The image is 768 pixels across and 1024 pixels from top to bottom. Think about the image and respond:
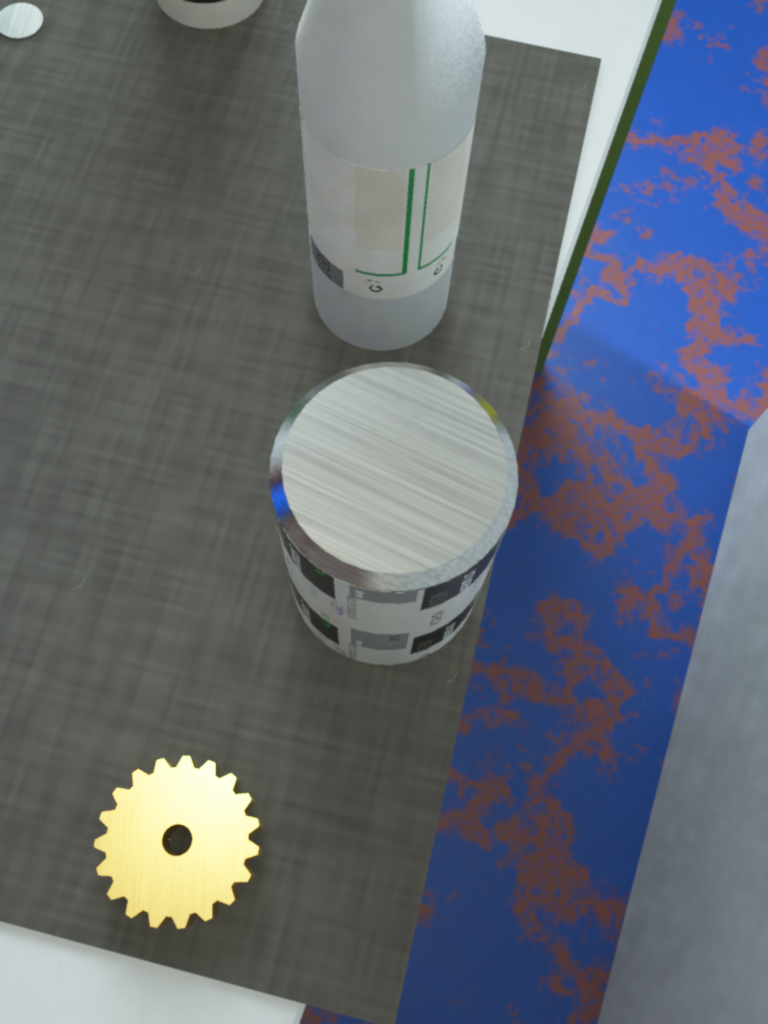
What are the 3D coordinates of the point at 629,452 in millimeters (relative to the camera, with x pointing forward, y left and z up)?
(1310, -333, 81)

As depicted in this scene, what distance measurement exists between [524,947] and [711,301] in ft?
2.985

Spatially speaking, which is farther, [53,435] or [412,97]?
[53,435]

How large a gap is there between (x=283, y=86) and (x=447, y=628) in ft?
0.955

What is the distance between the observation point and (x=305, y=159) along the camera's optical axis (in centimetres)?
34.1

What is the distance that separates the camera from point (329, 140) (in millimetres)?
313

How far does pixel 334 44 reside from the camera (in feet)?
0.929

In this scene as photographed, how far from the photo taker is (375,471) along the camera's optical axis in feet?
0.928

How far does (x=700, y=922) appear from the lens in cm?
86.3

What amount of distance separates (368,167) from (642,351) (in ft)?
3.675

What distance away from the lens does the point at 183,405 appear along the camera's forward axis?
16.18 inches

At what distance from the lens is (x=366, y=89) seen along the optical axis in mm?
288

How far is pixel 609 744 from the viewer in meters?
1.171

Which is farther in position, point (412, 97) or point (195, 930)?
point (195, 930)

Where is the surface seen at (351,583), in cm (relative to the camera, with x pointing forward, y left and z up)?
(27.5, 0.9, -2.0)

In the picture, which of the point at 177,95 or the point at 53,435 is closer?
the point at 53,435

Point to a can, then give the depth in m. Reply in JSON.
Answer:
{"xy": [390, 507], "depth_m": 0.279}
